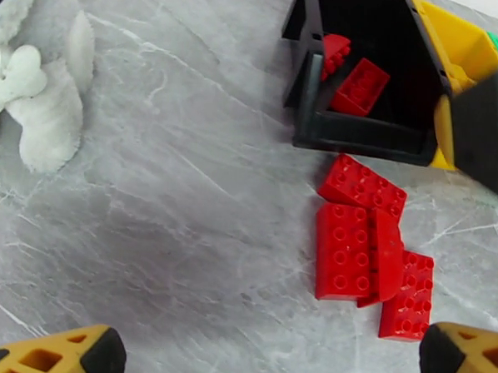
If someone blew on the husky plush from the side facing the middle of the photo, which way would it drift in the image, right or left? left
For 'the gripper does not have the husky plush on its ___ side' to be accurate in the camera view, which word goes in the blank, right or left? right
